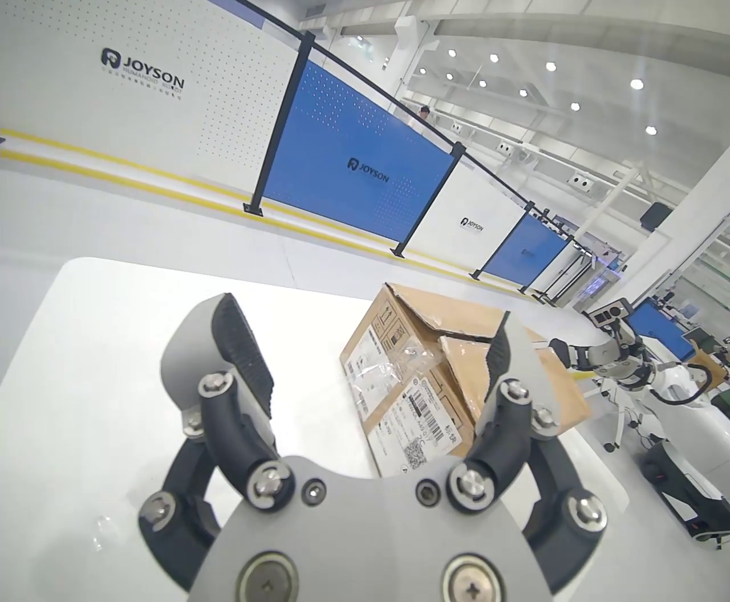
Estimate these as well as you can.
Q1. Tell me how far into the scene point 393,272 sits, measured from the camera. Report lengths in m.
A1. 2.551 m

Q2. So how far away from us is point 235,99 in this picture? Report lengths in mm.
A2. 1610 mm

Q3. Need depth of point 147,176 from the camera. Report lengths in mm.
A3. 1672 mm

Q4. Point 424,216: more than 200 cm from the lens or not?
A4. Yes

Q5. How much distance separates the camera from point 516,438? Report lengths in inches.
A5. 2.8 in

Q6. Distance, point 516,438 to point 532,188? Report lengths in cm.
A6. 726.9 cm

